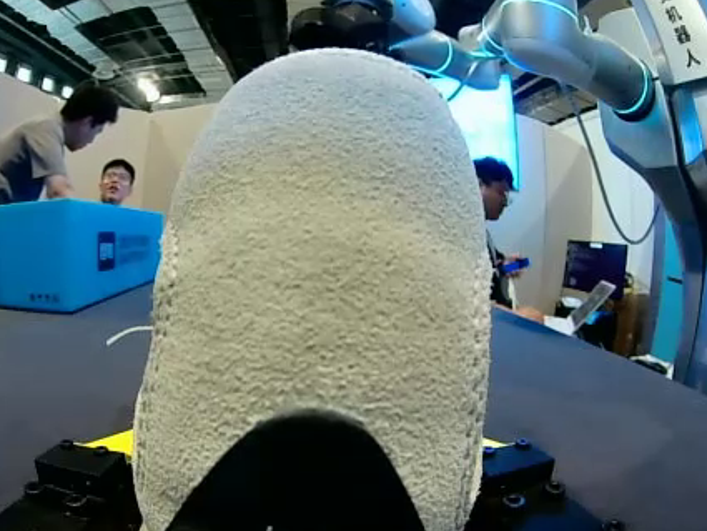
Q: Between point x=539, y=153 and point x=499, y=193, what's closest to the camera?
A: point x=499, y=193
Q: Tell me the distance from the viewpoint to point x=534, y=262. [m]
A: about 2.4 meters
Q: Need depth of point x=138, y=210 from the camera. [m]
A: about 0.5 meters
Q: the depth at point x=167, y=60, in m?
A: about 4.4 meters
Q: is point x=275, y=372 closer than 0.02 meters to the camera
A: nope
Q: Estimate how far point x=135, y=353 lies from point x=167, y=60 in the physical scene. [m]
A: about 6.0 meters
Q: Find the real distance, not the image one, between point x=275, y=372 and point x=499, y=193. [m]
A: about 1.6 meters
